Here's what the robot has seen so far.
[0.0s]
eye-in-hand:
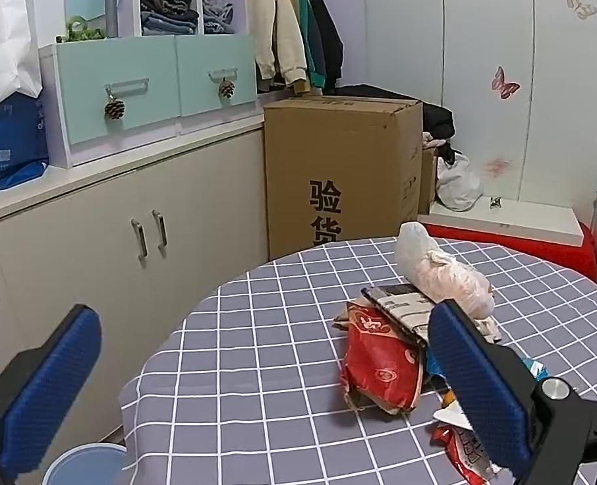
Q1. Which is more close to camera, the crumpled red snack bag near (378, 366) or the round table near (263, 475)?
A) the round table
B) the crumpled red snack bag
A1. A

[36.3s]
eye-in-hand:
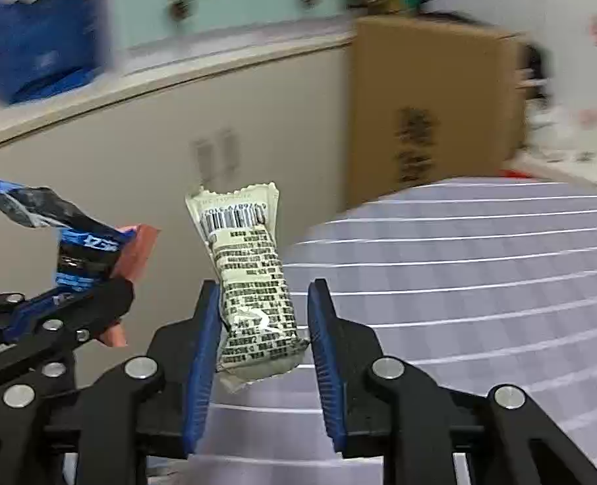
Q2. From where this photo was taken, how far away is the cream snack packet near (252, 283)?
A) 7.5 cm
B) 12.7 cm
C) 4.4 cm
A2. B

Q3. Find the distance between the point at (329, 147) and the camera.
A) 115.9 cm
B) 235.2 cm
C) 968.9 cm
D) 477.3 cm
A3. A

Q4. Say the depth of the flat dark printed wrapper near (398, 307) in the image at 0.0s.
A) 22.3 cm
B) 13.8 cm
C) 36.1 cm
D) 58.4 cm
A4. C

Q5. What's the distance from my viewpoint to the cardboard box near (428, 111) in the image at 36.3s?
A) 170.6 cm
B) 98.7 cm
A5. B

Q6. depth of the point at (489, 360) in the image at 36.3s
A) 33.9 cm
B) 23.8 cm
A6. B

